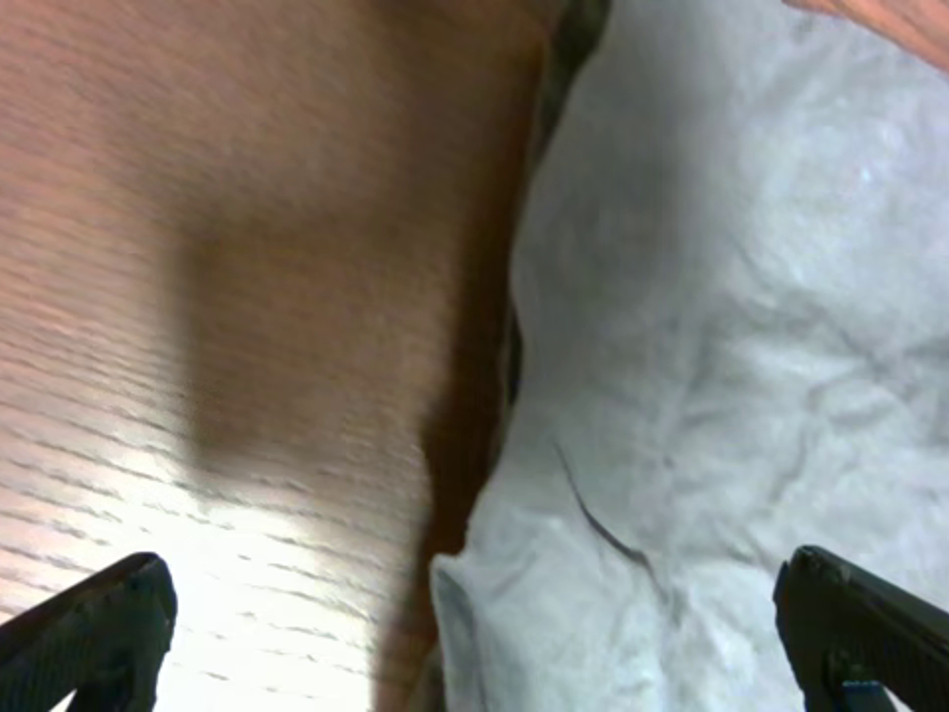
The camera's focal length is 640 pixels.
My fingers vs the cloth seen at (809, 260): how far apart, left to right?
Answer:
4.1 inches right.
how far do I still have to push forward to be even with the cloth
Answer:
4.8 inches.
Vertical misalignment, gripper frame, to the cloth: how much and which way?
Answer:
0.5 inches up.
